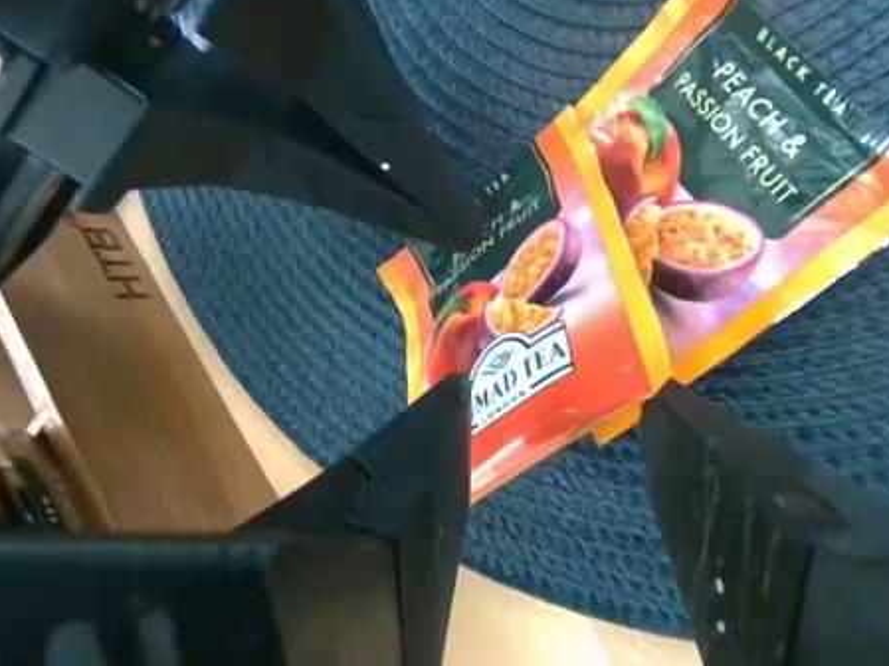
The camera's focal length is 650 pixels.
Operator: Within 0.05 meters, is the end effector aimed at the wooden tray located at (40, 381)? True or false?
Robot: False
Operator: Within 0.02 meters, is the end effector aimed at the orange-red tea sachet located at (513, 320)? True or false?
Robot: True
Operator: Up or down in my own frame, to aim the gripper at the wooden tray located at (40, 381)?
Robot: Down
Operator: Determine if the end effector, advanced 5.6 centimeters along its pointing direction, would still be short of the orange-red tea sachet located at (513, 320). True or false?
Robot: False
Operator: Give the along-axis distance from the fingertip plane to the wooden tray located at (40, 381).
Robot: 5.3 centimeters
